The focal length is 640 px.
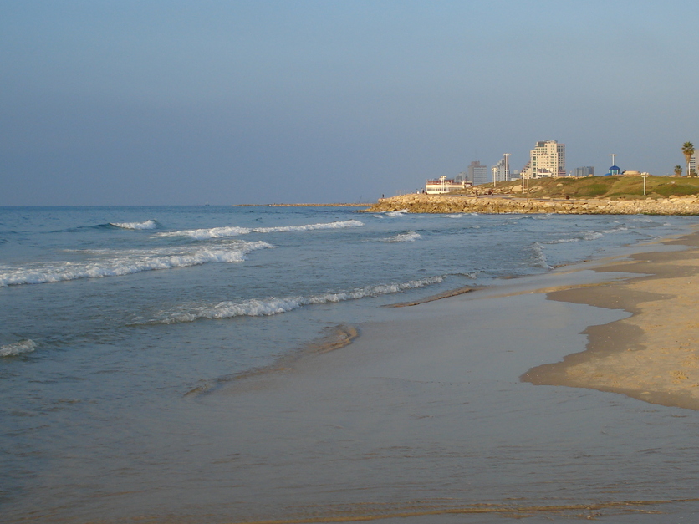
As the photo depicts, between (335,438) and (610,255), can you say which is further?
(610,255)

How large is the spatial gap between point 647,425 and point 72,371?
6552 mm

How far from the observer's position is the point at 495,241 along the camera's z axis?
33.0 m

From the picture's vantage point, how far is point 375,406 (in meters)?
6.38

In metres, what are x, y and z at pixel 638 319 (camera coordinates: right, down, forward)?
(4.77, 0.96, 10.25)

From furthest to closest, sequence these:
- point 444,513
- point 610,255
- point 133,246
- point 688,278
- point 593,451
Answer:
point 133,246 > point 610,255 > point 688,278 > point 593,451 > point 444,513

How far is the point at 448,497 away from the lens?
415cm

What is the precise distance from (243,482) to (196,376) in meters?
3.37

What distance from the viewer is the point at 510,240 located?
1348 inches

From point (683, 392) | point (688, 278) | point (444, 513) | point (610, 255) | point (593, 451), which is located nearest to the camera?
point (444, 513)

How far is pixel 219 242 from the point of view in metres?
34.8

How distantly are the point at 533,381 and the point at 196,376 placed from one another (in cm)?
393

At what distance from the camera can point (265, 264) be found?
21900 millimetres

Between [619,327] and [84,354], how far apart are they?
7819mm

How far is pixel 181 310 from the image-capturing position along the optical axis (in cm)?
1246

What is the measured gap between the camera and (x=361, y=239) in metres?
36.9

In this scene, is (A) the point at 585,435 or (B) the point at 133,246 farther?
(B) the point at 133,246

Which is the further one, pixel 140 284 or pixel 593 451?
pixel 140 284

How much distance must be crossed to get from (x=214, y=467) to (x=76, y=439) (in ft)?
5.13

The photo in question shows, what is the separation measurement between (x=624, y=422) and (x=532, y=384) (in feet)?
5.13

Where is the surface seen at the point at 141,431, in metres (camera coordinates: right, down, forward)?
(-1.82, 1.50, 5.91)

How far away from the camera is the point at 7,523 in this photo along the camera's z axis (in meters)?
4.25

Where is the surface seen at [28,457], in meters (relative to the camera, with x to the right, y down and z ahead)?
(-2.53, 1.55, 5.40)
